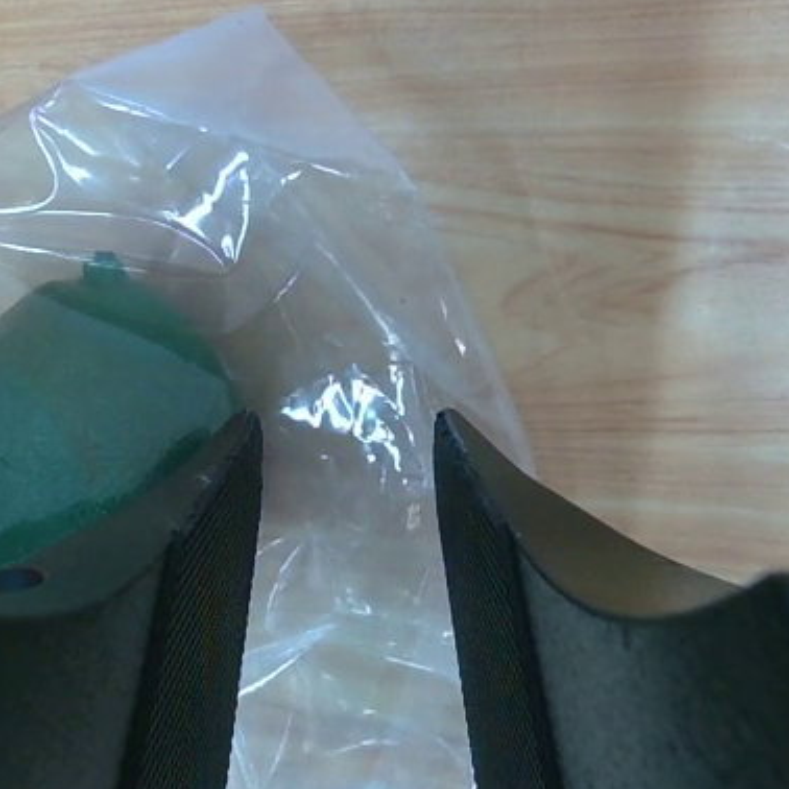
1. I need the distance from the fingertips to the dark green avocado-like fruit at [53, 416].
0.052 m
